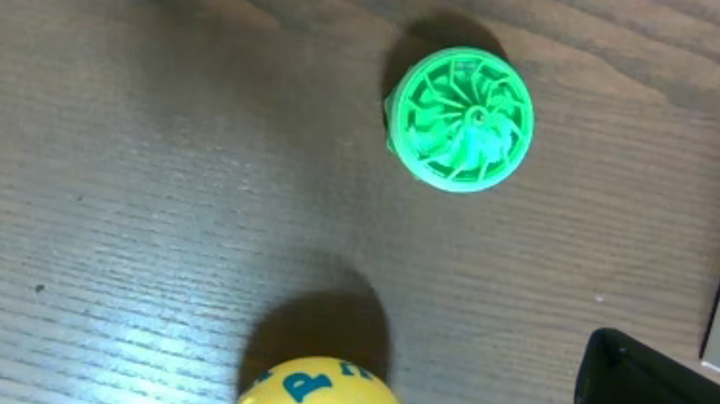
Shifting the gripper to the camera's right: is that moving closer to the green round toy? yes
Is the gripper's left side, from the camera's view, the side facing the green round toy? no
